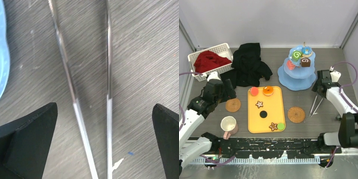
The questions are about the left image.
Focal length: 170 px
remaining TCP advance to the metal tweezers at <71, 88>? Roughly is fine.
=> Approx. 0.05 metres.
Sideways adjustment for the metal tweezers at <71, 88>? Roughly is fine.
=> 0.04 metres to the left.
